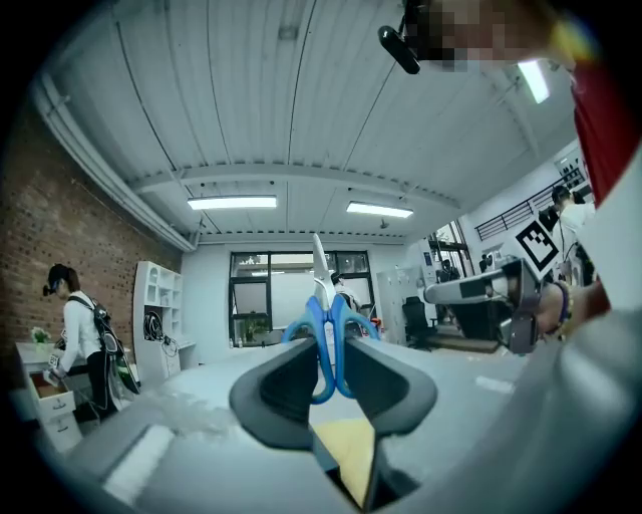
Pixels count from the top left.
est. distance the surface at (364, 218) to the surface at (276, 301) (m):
2.62
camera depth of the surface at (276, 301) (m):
3.20
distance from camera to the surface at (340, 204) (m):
2.52
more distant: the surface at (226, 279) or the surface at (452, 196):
surface at (226, 279)
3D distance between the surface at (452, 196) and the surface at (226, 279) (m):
4.91
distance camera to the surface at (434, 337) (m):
2.54
